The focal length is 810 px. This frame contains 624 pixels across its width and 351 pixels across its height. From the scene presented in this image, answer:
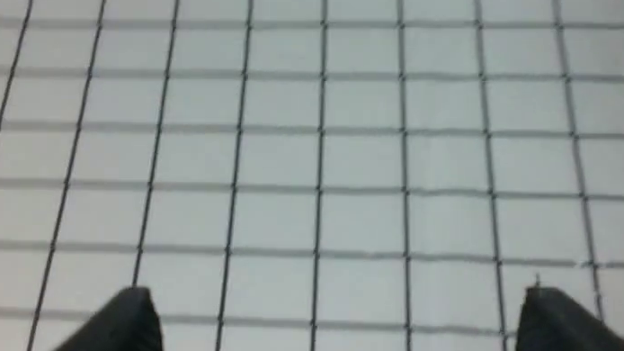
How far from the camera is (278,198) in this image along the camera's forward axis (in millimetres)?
450

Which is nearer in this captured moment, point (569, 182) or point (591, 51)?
point (569, 182)

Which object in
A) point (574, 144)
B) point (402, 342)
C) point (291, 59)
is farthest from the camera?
point (291, 59)

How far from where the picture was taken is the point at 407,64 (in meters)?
0.482

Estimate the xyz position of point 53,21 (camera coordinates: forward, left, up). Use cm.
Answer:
(52.0, 16.5, 9.9)

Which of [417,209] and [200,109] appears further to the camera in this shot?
[200,109]

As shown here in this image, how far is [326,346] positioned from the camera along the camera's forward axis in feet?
1.346

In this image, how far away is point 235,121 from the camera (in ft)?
1.560

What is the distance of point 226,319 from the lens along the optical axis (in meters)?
0.422

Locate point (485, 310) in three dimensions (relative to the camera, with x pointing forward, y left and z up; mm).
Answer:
(411, -88, -68)

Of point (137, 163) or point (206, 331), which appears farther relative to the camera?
point (137, 163)

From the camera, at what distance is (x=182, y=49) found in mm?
501

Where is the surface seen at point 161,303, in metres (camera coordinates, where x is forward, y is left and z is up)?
(0.429, 0.079, -0.067)

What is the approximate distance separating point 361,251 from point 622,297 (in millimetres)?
133

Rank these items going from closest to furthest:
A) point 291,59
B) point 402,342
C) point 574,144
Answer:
point 402,342 < point 574,144 < point 291,59

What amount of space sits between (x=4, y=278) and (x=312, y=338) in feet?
0.561

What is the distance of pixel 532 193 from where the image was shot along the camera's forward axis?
1.439 feet

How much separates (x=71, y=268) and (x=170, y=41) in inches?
5.98

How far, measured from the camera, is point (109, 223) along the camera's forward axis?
0.453 meters

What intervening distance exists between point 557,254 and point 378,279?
0.094 m

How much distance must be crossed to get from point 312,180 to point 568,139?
0.145 meters

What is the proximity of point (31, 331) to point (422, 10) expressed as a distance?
0.290 metres

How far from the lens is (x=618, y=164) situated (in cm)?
44.2
